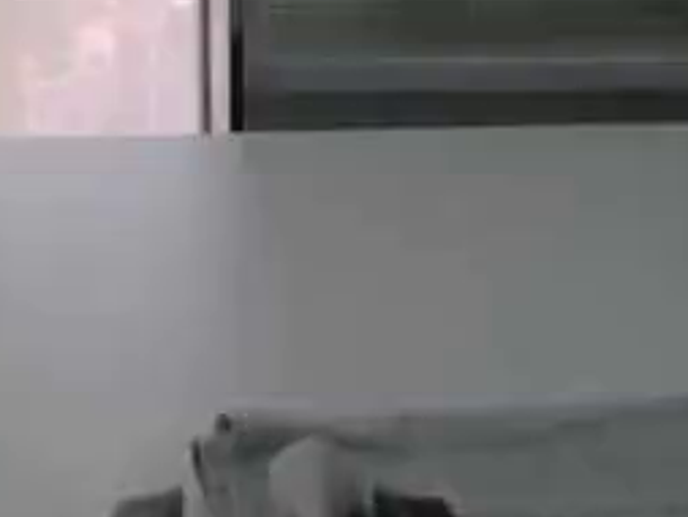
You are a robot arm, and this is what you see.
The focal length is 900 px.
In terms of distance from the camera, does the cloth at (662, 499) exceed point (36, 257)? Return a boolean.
false
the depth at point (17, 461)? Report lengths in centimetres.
26.3cm
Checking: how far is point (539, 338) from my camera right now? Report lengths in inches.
13.9in
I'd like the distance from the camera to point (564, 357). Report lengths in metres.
0.341m
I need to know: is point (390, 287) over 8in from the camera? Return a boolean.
true
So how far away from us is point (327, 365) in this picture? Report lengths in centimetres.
32.6cm
